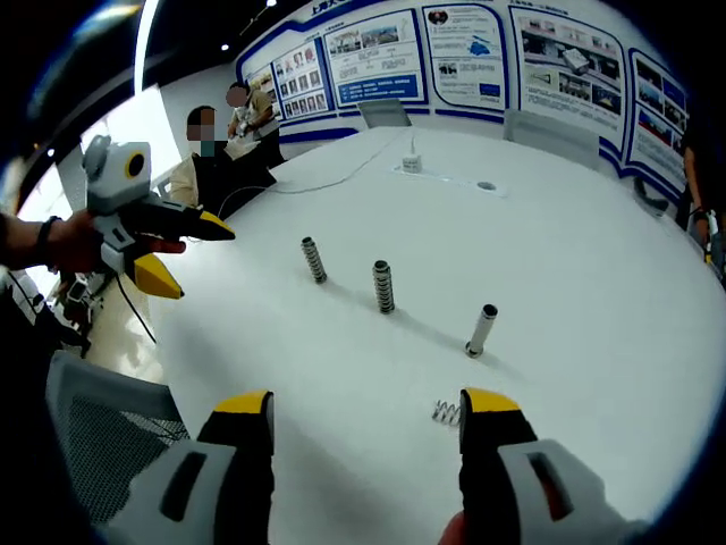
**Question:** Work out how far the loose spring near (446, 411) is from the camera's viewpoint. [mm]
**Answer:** 154 mm.

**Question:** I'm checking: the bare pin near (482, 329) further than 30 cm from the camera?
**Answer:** no

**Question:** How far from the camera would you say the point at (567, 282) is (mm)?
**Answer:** 218 mm or so.

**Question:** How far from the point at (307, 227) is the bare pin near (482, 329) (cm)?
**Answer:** That's roughly 30.9 cm.

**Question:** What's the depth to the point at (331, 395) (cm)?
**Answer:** 17.9 cm.

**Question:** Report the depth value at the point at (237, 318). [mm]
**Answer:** 255 mm, roughly.

